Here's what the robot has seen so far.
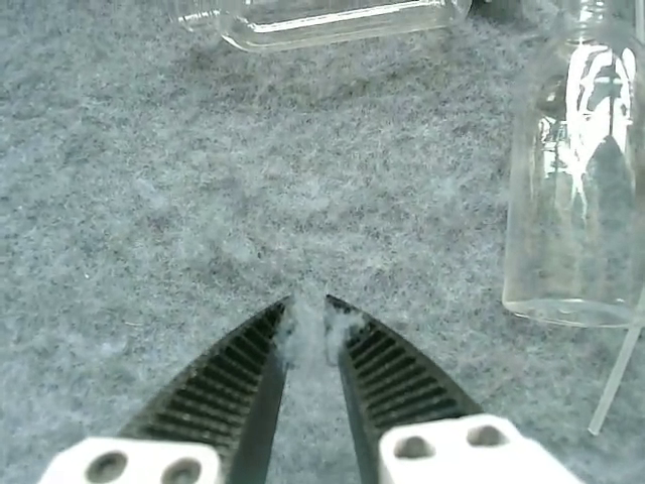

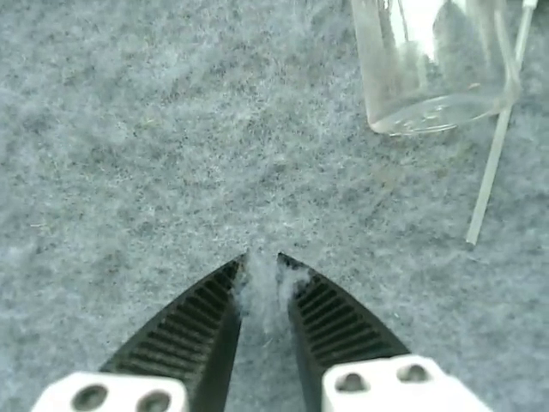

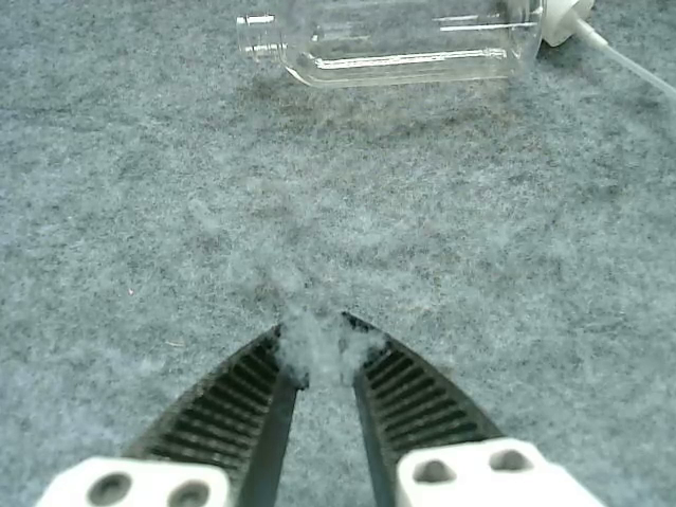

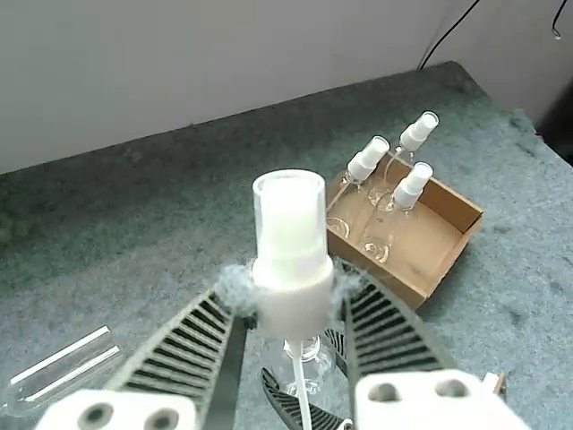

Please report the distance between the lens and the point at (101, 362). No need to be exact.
373 mm
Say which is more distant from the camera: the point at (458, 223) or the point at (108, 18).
The point at (458, 223)
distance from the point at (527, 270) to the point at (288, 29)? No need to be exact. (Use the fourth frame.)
414 mm
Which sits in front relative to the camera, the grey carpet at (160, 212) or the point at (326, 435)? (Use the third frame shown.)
The point at (326, 435)
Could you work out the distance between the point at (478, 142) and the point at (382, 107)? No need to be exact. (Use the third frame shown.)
42 mm
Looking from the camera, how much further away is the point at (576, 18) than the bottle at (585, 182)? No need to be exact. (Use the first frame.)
22 mm
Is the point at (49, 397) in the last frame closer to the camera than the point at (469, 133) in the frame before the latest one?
No
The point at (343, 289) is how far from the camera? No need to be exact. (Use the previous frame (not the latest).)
171 mm
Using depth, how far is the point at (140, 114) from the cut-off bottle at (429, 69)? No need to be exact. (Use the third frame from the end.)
100 mm
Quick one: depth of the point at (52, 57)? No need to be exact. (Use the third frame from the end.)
150 mm
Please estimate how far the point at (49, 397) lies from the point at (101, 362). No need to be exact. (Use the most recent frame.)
48 mm
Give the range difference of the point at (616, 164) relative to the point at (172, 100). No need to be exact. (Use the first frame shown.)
-49 mm
